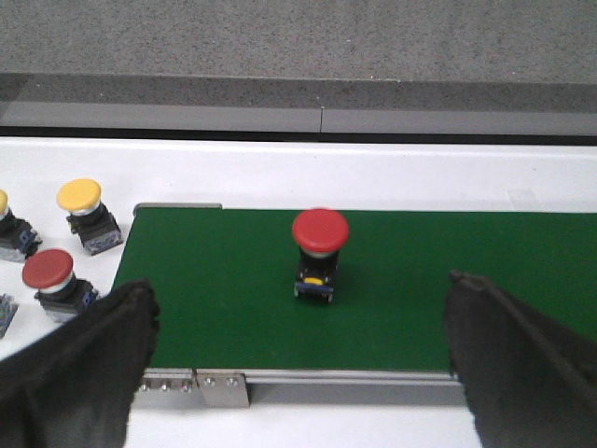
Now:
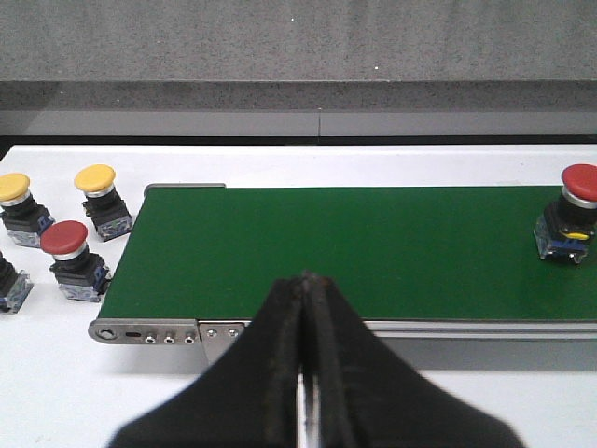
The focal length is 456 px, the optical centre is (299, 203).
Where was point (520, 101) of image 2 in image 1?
[538, 103]
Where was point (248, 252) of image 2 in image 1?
[248, 289]
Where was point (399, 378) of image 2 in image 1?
on the gripper
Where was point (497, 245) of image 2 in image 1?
[514, 284]
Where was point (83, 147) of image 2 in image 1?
[65, 141]
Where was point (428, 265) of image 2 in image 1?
[441, 308]
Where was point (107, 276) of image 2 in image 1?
[97, 299]
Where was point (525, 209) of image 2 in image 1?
[543, 240]
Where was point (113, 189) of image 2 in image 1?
[100, 205]
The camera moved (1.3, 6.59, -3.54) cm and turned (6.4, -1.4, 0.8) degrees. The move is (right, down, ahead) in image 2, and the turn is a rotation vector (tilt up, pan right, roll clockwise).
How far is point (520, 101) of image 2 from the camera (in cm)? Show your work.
Same point in image 1: (538, 103)
Lens distortion: small
Corrected for the turn = (538, 103) rotated by (-6.4, 1.4, -0.8) degrees = (547, 151)
Shift in y = 151 - 101 = 50 px
Pixels from centre = 151 - 203 = -52 px
Depth = (focal length * move down - pixels from centre * move ahead) / shift = (456 * 6.59 - (-52) * (-3.54)) / 50 = (3005.04 - 184.08) / 50 = 2820.96 / 50 = 56.4 cm
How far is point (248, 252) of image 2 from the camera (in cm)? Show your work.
Same point in image 1: (248, 289)
Lens distortion: small
Corrected for the turn = (248, 289) rotated by (-6.4, 1.4, -0.8) degrees = (260, 343)
Shift in y = 343 - 252 = 91 px
Pixels from centre = 343 - 203 = 140 px
Depth = (focal length * move down - pixels from centre * move ahead) / shift = (456 * 6.59 - 140 * (-3.54)) / 91 = (3005.04 - (-495.6)) / 91 = 3500.64 / 91 = 38.5 cm
